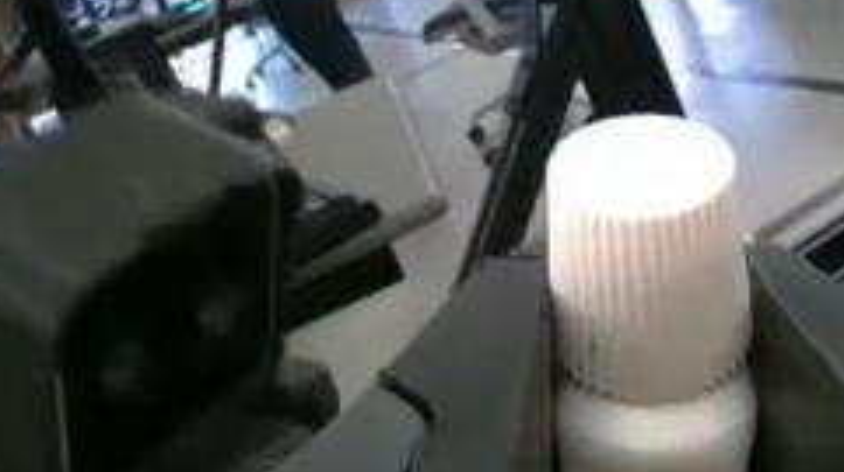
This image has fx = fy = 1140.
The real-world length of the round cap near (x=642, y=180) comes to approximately 1 inch.
